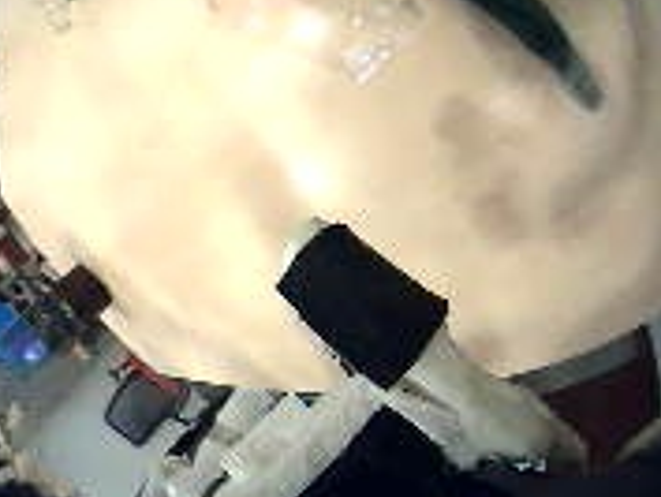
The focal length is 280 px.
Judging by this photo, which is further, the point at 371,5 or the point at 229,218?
the point at 229,218

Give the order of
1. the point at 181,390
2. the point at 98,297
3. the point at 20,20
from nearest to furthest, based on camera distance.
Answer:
1. the point at 20,20
2. the point at 98,297
3. the point at 181,390

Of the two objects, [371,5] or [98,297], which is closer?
[371,5]

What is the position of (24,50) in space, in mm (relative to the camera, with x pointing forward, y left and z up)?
(148, 359, 239)

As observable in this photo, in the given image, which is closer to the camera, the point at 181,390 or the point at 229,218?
the point at 229,218

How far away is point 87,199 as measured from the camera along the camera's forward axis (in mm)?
297

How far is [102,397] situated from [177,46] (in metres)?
2.922

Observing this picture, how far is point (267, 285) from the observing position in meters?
0.297

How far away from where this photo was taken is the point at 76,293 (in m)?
0.410

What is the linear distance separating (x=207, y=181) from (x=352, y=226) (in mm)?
130

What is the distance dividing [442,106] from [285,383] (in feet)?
1.463

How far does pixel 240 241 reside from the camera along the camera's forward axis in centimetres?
26.2

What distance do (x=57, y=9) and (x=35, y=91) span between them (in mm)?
179

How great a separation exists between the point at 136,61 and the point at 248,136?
0.392 ft

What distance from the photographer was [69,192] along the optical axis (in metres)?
0.301

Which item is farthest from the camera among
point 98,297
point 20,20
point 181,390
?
point 181,390

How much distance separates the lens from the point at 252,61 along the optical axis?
0.497ft

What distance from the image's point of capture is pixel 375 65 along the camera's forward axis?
0.143 m

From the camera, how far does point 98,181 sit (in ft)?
0.867

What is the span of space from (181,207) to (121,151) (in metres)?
0.091

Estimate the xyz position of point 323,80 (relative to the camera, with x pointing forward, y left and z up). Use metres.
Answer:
(0.154, 0.000, 0.100)

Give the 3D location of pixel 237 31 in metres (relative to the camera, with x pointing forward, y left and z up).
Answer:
(0.138, 0.051, 0.137)

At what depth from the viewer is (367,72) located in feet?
0.481
